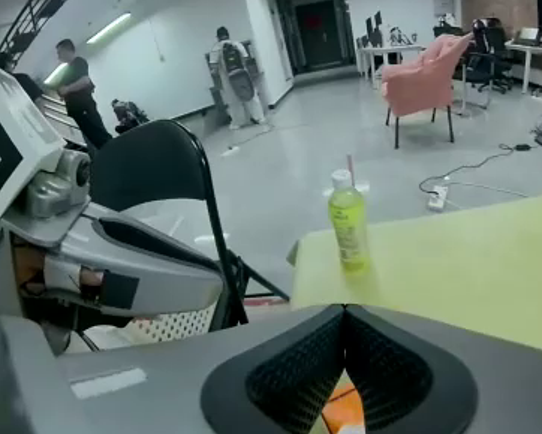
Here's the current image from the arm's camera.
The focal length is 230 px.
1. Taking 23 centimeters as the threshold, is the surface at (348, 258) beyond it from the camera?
yes
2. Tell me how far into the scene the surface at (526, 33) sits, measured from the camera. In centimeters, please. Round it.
134
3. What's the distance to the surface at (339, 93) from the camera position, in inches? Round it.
142
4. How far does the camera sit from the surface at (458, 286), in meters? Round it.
0.31
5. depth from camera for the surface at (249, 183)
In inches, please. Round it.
75
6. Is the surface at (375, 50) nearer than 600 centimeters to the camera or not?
yes
